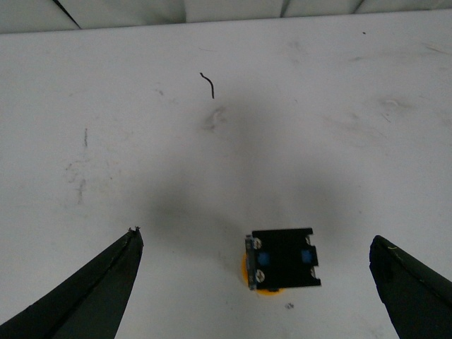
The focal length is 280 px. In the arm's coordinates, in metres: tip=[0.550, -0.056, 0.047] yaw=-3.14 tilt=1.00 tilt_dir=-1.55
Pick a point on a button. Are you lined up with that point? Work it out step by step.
Button: at (282, 259)
Going straight down, the gripper lands at: (242, 260)
Offset right in the image: about 0.019 m
Offset up in the image: about -0.001 m
Image right, in the arm's axes = (cos(yaw), sin(yaw)) = (cos(-3.14), sin(-3.14)) = (-1.000, -0.002)
Image up, in the arm's axes = (-sin(yaw), cos(yaw)) = (0.002, -1.000)
Move = offset right * image right + offset up * image up = 0.019 * (-1.000, -0.002) + (-0.001) * (0.002, -1.000) = (-0.019, 0.001) m
Target = tip + move = (0.550, -0.056) + (-0.019, 0.001) = (0.531, -0.055) m
Distance to move = sqrt((-0.019)^2 + 0.001^2) = 0.019 m
Lined up (within 0.02 m)? 0.019 < 0.02, so yes
